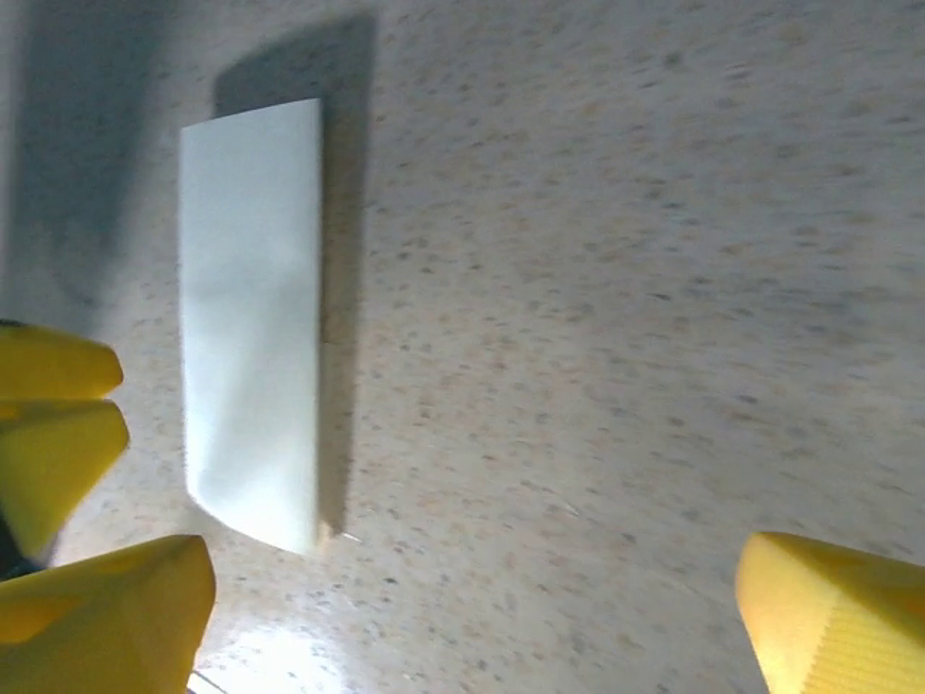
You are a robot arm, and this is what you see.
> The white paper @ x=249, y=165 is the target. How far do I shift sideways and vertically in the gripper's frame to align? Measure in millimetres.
The gripper should go 102 millimetres to the left and 35 millimetres up.
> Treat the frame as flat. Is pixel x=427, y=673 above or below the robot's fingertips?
In the frame, pixel x=427, y=673 is below the robot's fingertips.
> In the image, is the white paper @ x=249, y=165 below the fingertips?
No.
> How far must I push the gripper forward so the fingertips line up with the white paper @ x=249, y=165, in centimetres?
The white paper @ x=249, y=165 is 20.3 centimetres ahead.
